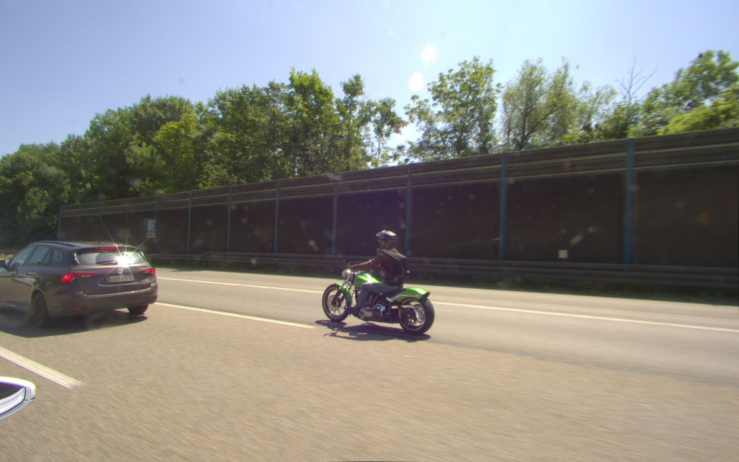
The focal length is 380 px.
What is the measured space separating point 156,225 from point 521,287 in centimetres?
2463

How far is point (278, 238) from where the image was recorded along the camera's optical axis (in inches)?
815

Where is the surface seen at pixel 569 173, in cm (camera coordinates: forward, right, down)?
(1339, 706, -220)

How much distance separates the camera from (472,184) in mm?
15153

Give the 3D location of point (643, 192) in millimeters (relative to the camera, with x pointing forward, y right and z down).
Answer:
(12158, 8808, -1400)

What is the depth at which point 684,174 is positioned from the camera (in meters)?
11.6

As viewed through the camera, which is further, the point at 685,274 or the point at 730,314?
the point at 685,274

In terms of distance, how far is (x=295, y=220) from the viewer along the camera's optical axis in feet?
65.8

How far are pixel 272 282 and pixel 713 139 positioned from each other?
14.9 metres

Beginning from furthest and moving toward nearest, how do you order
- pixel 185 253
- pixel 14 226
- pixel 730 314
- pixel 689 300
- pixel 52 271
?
1. pixel 14 226
2. pixel 185 253
3. pixel 689 300
4. pixel 730 314
5. pixel 52 271

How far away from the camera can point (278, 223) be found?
20.8 metres

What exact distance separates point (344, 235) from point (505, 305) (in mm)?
10261

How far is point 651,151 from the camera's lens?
39.9 feet

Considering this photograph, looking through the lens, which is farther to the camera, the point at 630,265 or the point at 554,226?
the point at 554,226

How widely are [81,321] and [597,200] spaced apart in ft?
47.9

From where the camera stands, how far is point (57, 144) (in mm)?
62878

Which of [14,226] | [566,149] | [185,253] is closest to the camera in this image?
[566,149]

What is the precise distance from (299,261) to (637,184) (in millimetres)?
13621

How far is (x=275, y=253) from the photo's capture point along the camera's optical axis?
20720 mm

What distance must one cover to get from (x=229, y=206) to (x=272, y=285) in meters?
11.4

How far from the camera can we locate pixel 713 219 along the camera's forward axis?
11244 millimetres

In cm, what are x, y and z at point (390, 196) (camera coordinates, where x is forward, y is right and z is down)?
(1710, 95, -182)

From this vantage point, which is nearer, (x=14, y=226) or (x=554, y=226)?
(x=554, y=226)
